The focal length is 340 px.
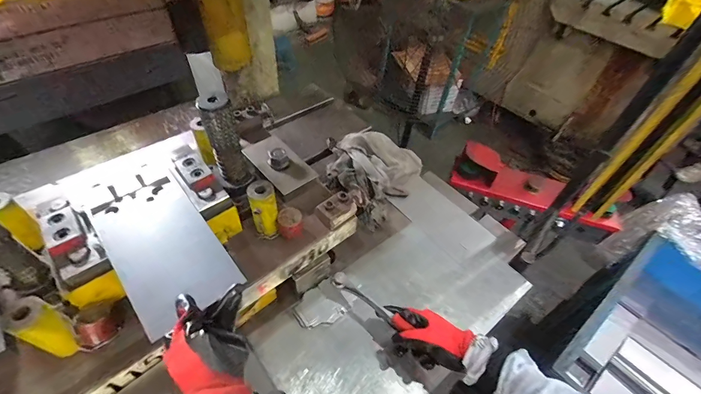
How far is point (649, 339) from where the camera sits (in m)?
1.273

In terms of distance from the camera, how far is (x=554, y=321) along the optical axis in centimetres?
144.9

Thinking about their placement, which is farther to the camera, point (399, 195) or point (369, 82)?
point (369, 82)

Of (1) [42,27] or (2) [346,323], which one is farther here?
(2) [346,323]

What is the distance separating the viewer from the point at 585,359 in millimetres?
1203

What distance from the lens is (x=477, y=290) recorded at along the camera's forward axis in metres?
0.687

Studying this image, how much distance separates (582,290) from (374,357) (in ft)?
4.006

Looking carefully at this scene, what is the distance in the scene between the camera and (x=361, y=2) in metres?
2.130

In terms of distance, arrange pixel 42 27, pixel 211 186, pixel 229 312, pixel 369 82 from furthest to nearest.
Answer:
1. pixel 369 82
2. pixel 211 186
3. pixel 229 312
4. pixel 42 27

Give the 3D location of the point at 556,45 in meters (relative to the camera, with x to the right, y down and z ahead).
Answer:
(1.213, -0.889, 1.979)

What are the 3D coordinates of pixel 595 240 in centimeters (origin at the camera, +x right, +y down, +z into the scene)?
(89.2, 15.8, 122.8)

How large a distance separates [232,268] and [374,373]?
0.305 meters

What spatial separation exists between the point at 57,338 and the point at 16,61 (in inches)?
12.54

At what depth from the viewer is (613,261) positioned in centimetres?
130.0

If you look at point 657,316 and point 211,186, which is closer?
point 211,186

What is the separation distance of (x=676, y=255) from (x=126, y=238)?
5.549 feet

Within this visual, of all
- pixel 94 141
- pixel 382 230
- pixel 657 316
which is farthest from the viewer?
pixel 657 316

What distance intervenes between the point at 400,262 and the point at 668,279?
124.6cm

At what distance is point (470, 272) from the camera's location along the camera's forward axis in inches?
28.05

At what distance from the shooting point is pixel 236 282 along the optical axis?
433 millimetres

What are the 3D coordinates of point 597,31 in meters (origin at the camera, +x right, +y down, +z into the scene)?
(1.576, -1.059, 2.154)

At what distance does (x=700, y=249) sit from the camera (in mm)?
1210

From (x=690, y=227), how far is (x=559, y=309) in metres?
0.555
